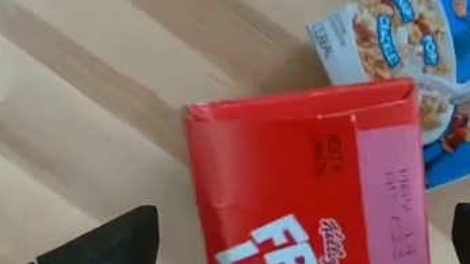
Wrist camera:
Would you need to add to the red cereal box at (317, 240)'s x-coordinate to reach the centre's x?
no

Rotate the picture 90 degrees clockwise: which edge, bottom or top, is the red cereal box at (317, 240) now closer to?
bottom

